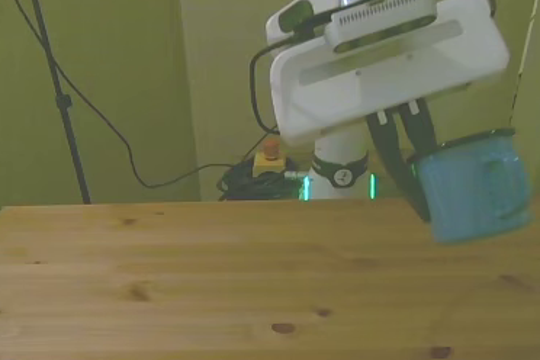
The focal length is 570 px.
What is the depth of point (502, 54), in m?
0.468
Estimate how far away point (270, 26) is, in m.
0.484
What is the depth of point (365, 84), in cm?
47.9
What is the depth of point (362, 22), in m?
0.474
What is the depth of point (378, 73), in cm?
47.9
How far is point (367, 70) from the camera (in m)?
0.480
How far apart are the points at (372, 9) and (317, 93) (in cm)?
8.1
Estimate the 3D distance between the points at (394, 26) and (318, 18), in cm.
6.5
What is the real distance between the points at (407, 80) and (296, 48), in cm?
9.7
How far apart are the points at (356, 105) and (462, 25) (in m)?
0.109
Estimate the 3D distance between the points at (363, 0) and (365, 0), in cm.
0.2
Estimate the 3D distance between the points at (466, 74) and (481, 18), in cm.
4.6
